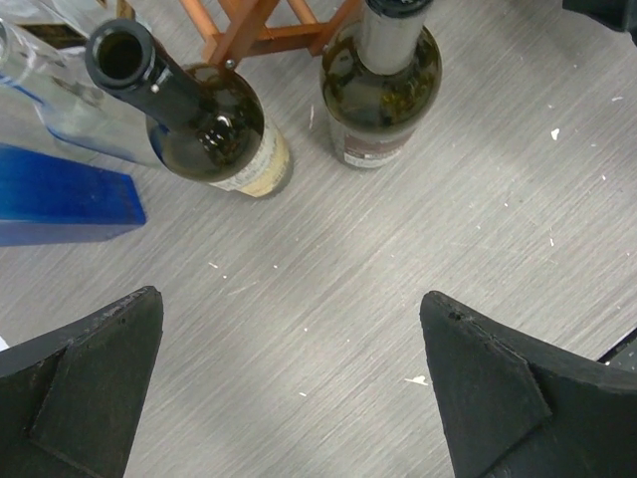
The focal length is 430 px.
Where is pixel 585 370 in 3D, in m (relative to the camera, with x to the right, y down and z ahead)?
(0.047, 0.023, 0.077)

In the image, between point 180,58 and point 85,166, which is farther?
point 180,58

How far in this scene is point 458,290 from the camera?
17.44 inches

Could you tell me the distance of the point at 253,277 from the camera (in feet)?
1.49

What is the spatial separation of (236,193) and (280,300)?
122 mm

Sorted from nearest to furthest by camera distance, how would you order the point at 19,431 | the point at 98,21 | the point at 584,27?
the point at 19,431 → the point at 98,21 → the point at 584,27

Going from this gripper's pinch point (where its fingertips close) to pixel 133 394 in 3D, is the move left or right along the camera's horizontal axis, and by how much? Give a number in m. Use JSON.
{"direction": "left", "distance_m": 0.042}

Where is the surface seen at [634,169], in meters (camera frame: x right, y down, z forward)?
(0.306, -0.067, 0.430)

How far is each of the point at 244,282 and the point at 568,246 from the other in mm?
329

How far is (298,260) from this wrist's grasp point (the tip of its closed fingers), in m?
0.30

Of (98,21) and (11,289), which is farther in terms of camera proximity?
(11,289)

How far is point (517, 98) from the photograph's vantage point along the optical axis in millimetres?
435

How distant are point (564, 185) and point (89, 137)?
42.9 centimetres

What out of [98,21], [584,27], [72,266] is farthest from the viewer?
[72,266]

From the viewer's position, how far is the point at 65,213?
0.32 meters

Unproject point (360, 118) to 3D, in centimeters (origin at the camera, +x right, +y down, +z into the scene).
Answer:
(2.5, -7.2, 25.9)

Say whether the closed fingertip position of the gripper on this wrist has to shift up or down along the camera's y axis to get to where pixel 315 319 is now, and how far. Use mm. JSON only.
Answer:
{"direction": "down", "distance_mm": 65}

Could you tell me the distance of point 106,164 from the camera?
46.0 cm

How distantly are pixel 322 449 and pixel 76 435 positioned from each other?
16.26 inches

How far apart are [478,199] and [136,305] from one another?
38.6 cm

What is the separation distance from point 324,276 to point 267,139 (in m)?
0.20

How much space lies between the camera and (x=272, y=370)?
1.497ft

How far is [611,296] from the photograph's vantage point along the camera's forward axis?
1.425ft

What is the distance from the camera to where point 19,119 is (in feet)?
1.14

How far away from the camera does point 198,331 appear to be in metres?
0.46

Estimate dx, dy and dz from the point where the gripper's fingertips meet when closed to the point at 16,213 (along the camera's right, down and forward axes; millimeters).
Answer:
(-190, -36, 124)

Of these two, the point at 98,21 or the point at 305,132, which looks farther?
the point at 305,132
